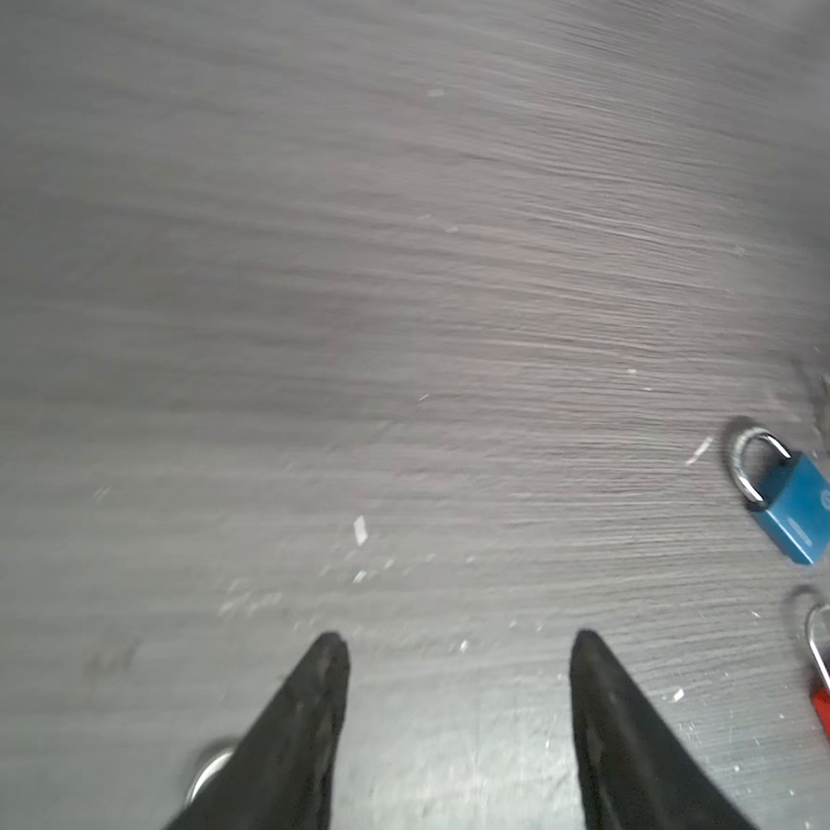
From the viewpoint of someone looking back toward the camera, is the shackle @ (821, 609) on their right or left?
A) right
B) left
=> B
After mirroring the image left-to-right, is the blue padlock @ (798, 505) on the left or right side?
A) right
B) left
=> B
